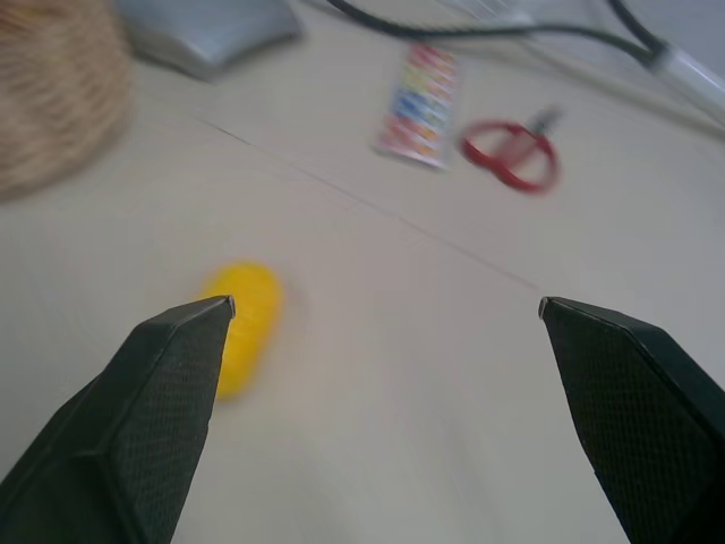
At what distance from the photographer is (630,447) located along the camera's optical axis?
0.07m

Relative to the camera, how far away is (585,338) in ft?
0.28

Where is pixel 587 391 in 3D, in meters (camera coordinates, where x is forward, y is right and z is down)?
(0.083, 0.043, 0.022)

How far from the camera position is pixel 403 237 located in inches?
13.27

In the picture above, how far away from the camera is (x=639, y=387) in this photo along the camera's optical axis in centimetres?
6.8

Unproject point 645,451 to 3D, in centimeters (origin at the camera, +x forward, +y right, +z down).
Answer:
(6.6, 4.3, 2.7)

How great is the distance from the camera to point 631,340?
0.232 feet

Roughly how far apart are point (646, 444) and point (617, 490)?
1.1cm

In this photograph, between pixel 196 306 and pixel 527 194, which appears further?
pixel 527 194

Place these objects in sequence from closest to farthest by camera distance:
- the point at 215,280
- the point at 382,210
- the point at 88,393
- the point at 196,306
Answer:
the point at 88,393
the point at 196,306
the point at 215,280
the point at 382,210

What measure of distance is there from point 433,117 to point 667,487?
15.96 inches

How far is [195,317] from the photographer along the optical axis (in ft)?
0.27

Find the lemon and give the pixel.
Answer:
(242, 324)

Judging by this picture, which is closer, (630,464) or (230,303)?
(630,464)

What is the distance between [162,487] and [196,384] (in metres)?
0.02

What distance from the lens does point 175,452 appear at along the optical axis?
0.07 m

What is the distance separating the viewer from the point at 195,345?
80 mm
